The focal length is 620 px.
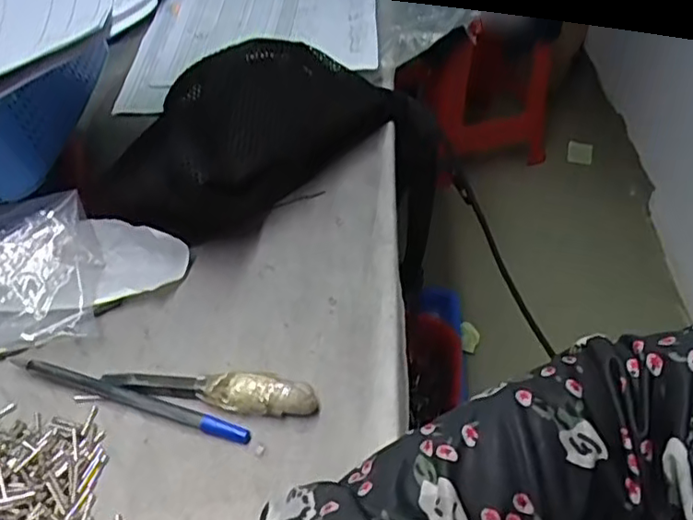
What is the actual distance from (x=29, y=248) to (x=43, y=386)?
86 mm

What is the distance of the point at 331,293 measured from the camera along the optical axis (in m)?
0.38

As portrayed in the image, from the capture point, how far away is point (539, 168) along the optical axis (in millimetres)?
1541

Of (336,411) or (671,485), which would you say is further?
(336,411)

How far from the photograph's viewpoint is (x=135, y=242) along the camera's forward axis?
0.40 metres

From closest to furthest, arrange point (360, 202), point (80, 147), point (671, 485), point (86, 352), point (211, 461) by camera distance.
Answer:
point (671, 485), point (211, 461), point (86, 352), point (360, 202), point (80, 147)

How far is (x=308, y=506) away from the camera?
23.0cm

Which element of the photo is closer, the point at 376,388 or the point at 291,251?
the point at 376,388

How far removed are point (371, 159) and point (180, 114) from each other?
15.9cm

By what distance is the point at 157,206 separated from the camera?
0.37 m

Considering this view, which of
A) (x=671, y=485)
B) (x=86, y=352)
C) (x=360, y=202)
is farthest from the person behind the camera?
(x=360, y=202)

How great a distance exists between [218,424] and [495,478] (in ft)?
0.46

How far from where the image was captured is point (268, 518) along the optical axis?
239mm

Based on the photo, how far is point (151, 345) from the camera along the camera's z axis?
13.86 inches

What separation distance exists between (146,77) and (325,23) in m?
0.18

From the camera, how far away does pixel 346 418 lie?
0.32 metres

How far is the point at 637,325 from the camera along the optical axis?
1.62 metres

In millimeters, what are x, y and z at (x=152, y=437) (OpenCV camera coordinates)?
(-97, 88, 310)

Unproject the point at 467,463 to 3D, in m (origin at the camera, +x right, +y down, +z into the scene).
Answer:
(0.046, 0.078, 0.238)

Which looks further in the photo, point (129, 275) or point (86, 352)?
point (129, 275)

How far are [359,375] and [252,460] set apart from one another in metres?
0.07

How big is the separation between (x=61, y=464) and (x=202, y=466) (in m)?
0.07

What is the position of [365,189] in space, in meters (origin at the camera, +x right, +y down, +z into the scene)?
(0.013, -0.050, 0.443)
